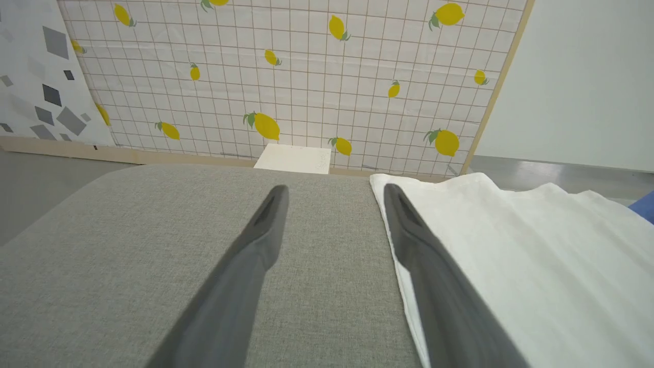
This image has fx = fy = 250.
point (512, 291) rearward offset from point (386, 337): 3.0 cm
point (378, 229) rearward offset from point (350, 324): 8.3 cm
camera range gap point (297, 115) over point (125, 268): 60.4 cm
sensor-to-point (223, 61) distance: 72.8 cm
